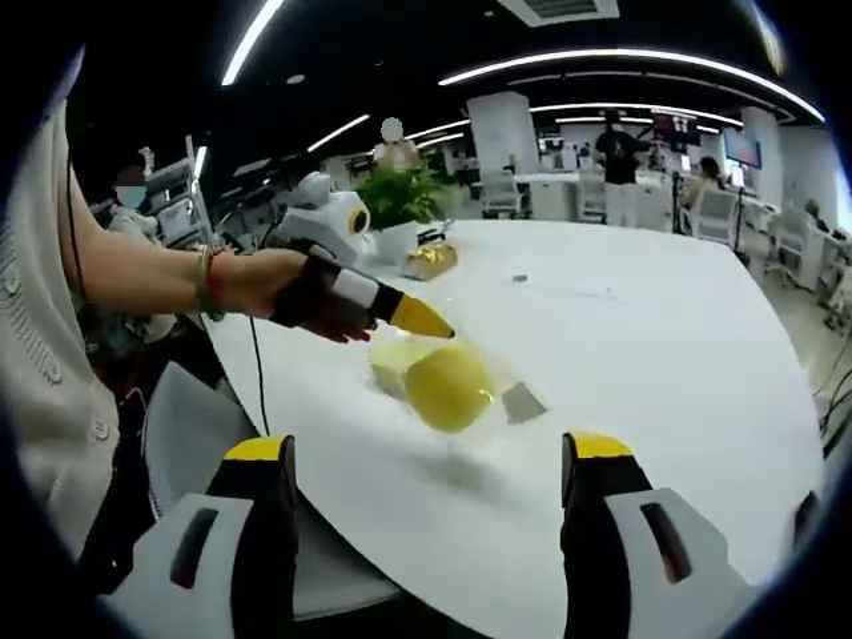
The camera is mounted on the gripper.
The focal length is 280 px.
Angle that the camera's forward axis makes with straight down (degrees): 61
